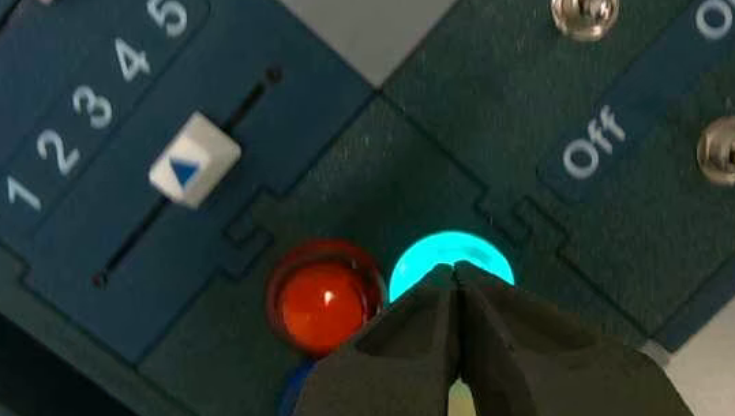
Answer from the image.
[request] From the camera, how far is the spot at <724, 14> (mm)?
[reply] 137 mm
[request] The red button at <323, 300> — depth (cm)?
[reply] 14.9 cm
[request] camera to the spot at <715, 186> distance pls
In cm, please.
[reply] 14.7 cm
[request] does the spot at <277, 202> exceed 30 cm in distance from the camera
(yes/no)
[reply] No
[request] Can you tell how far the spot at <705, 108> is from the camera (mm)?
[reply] 143 mm
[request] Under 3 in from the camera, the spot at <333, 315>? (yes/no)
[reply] No
